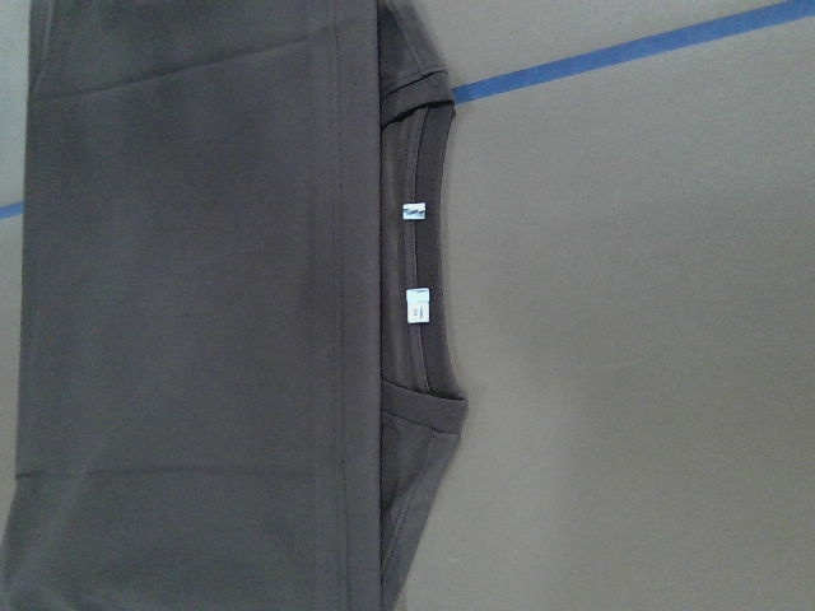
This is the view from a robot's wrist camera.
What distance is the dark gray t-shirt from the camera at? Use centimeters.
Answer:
36.8
